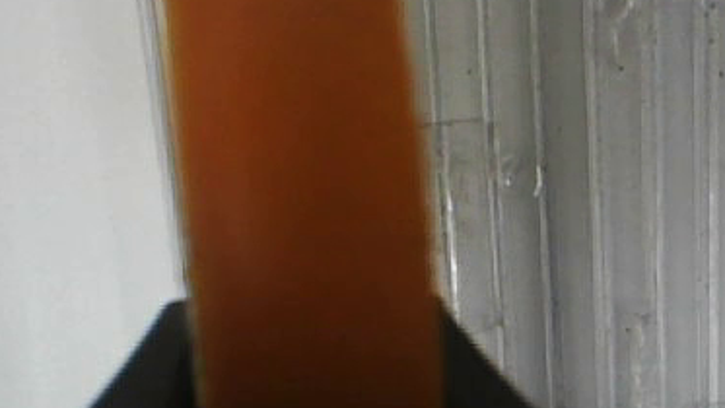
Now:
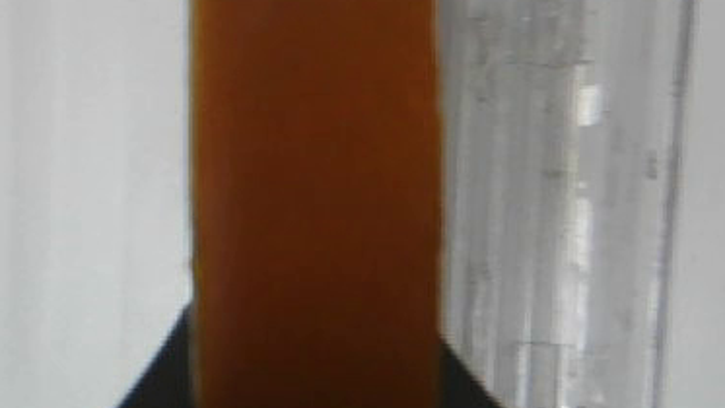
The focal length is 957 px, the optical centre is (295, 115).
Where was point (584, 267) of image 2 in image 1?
out of view
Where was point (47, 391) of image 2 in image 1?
out of view
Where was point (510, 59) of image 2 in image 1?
[656, 1]
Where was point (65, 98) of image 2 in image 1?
[18, 132]
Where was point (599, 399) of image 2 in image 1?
out of view
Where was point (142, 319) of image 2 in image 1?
hidden
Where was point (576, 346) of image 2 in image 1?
out of view
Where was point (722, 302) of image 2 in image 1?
out of view
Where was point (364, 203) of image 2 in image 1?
moved
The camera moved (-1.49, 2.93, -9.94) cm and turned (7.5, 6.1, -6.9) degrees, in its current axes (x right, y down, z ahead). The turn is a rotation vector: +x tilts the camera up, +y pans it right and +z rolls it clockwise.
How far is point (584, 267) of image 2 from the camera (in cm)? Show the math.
Same point in image 1: out of view, so can't triangulate
Depth ≈ 31.3 cm
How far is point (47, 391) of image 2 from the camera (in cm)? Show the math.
Same point in image 1: out of view, so can't triangulate
Depth ≈ 32.3 cm
